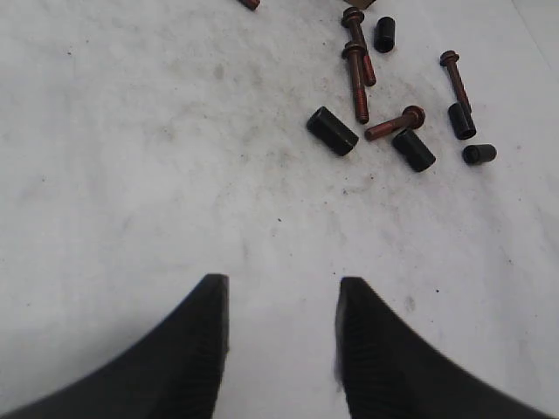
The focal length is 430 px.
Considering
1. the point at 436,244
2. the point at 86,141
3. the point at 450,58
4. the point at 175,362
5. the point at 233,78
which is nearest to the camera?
the point at 175,362

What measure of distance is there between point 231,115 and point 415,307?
125 mm

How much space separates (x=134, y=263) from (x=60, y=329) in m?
0.027

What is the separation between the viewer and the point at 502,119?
29.0cm

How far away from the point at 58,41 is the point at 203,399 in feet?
0.385

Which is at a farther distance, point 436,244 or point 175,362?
point 436,244

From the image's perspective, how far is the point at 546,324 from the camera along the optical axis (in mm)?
265

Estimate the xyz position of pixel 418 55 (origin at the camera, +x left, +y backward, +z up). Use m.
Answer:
(-0.080, -0.251, 0.078)

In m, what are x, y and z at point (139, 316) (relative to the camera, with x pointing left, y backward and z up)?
(0.045, -0.138, -0.040)

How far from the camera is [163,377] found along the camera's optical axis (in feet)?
0.224

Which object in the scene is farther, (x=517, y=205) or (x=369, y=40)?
(x=517, y=205)

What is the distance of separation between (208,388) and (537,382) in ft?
0.757

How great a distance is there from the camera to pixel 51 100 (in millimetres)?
135

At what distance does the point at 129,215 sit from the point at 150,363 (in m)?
0.078

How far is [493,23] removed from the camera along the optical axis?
31.0 cm

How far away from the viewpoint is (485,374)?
221mm

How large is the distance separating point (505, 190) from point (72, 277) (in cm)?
25.1

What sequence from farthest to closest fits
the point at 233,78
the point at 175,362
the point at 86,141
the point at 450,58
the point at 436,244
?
the point at 450,58, the point at 436,244, the point at 233,78, the point at 86,141, the point at 175,362

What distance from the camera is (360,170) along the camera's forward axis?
206mm

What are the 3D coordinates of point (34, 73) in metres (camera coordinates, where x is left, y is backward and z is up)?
(0.075, -0.134, 0.036)

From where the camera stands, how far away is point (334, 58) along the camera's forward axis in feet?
0.692

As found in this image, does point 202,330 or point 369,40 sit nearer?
point 202,330

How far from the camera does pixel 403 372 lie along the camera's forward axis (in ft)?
0.239
